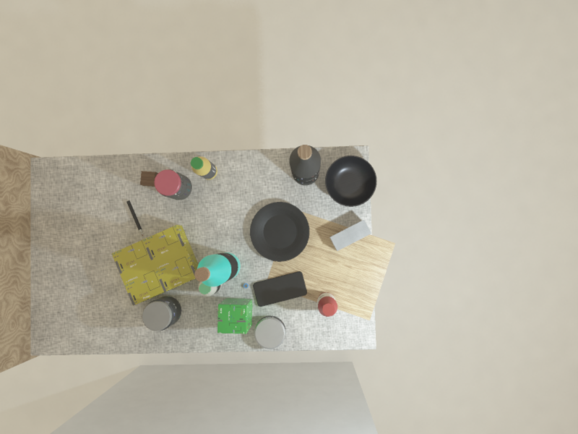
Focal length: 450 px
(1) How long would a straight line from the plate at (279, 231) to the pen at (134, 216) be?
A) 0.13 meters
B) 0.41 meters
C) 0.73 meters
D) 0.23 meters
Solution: B
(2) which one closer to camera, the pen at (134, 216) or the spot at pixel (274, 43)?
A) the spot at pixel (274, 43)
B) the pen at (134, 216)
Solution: B
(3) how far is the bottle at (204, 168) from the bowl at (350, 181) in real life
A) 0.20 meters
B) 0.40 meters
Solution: B
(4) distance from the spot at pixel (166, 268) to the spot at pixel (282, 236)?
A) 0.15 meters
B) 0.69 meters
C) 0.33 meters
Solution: C
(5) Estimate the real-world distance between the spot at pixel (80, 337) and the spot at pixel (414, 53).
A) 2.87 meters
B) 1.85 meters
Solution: B
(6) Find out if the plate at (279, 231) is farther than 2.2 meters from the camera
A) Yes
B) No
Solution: B
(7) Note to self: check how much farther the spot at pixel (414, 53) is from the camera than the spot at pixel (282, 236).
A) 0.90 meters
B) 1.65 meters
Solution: A
